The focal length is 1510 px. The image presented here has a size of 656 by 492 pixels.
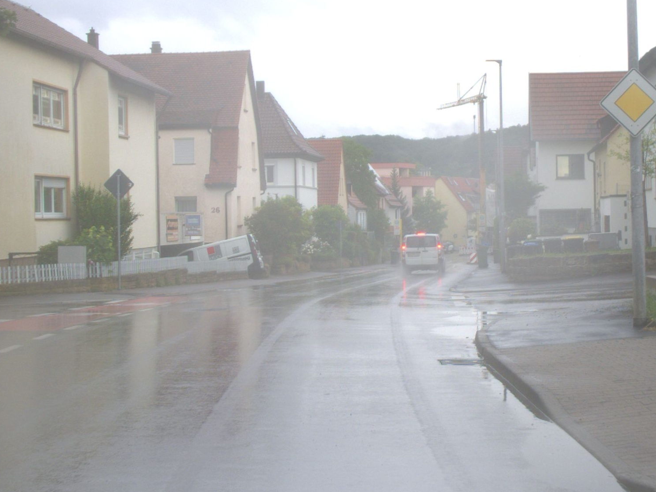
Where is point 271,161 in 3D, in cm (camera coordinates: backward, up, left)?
(-7829, 439, 296)

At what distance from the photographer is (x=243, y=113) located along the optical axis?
7129cm

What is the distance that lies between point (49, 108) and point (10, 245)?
5500mm

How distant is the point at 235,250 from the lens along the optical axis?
206 feet

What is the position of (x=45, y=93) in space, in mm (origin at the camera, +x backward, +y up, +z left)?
(-44896, 4504, 8429)

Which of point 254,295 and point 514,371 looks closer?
point 514,371

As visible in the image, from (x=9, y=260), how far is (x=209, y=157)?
29175mm

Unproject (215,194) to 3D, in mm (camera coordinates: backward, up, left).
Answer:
(-70419, 2417, 5278)

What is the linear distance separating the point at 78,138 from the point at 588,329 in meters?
32.7

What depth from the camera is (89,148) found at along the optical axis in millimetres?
49437

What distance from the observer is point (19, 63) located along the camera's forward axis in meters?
42.5

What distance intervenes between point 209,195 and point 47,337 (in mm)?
51640

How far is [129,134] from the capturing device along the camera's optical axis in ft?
167

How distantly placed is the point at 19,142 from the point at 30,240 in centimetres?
288

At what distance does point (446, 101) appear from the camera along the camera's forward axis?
18.0 m

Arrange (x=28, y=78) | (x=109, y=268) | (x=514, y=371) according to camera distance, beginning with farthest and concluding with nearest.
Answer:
(x=28, y=78) → (x=109, y=268) → (x=514, y=371)

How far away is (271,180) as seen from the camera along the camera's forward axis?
7811 centimetres

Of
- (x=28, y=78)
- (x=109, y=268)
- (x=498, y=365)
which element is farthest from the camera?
(x=28, y=78)

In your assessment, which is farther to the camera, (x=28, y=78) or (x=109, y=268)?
(x=28, y=78)

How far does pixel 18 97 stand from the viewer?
42510 mm

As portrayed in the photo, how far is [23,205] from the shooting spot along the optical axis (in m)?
42.8

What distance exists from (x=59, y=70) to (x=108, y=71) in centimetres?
401

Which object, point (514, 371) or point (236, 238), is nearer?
point (514, 371)
